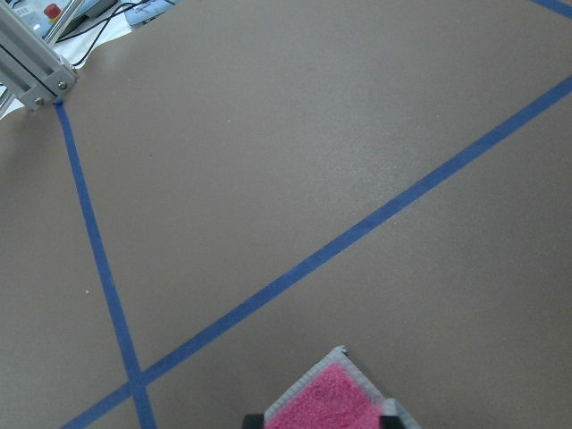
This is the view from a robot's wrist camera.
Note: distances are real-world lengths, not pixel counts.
Calculate the distance from point [449, 112] to point [437, 311].
Answer: 14.4 cm
How far away does point [449, 112] sit from the point where this was shot?
Answer: 29.1 cm
I'm wondering how far point [388, 276] is from point [204, 70].
Answer: 29.0 cm
How far is point [204, 70] from me, looking through this camera?
Answer: 41.9 cm
Based on this photo, what's the distance between point [84, 311] and point [357, 236]?
Answer: 21.5 cm
